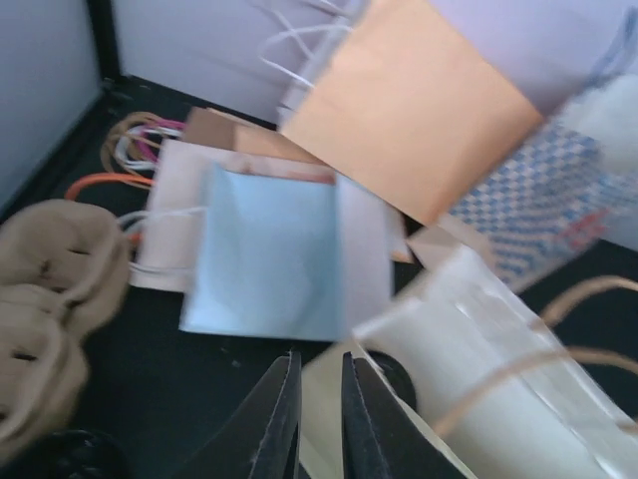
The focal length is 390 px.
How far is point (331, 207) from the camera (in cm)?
52.2
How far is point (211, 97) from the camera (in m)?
0.672
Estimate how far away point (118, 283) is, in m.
0.384
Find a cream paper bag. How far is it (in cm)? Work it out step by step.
Position in the image: (406, 112)
Edges: (359, 181), (469, 44)
Apparent size = √((469 − 359)² + (181 − 44)²) = 176 px
Real size ≈ 20.4 cm
Depth = focal length × real size ÷ apparent size = 390 × 20.4 ÷ 176 = 45.2 cm
